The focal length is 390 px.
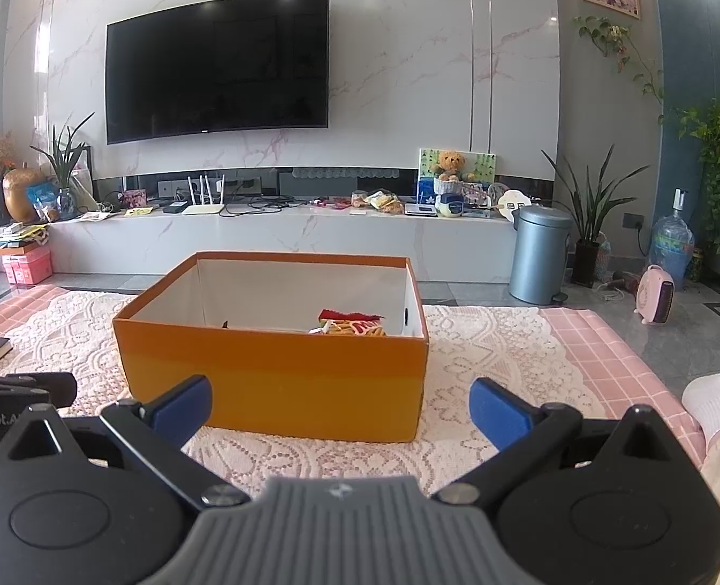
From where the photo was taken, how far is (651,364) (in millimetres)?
1174

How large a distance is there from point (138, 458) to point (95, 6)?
102.91 inches

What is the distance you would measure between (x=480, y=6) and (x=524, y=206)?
3.406 feet

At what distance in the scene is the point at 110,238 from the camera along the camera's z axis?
1761 millimetres

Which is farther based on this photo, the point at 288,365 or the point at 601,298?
the point at 601,298

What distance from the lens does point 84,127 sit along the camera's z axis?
1.76 m

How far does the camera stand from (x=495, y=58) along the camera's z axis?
1656mm

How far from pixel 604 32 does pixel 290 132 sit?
182.6 centimetres

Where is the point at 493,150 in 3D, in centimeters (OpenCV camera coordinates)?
(67.2, -70.4, 184.1)

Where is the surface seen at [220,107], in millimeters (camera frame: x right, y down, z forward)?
(-655, -876, 1678)

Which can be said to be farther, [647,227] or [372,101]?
[647,227]

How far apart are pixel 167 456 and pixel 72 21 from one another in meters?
2.71

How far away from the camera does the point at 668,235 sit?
69.26 inches

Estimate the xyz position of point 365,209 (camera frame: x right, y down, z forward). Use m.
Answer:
(0.028, -0.385, 1.835)

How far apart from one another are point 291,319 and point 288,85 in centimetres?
148.4

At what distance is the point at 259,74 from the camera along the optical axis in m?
1.62

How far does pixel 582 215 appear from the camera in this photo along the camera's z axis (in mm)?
1770

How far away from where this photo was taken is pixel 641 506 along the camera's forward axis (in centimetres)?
4.9

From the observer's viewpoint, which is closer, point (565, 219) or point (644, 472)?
point (644, 472)

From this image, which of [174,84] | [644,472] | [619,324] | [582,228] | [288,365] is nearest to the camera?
[644,472]

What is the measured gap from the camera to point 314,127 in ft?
5.67

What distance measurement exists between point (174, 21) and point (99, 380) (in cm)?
188.4

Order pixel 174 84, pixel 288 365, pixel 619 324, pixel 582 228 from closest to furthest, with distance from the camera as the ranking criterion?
pixel 288 365
pixel 619 324
pixel 174 84
pixel 582 228
